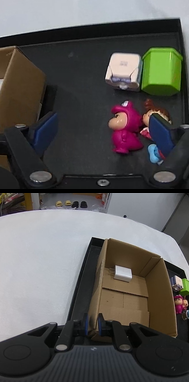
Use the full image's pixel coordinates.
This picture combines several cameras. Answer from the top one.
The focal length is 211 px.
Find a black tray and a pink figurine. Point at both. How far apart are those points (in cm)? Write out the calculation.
Black tray: at (86, 37), depth ≈ 35.2 cm
Pink figurine: at (124, 128), depth ≈ 23.8 cm
Difference in the image plane ≈ 13.2 cm
Depth difference = 35.2 - 23.8 = 11.4 cm
Total distance = √(difference in the image plane² + depth difference²) = √(13.2² + 11.4²) = 17.4 cm
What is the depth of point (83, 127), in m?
0.277
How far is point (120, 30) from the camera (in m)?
0.327
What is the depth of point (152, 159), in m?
0.204
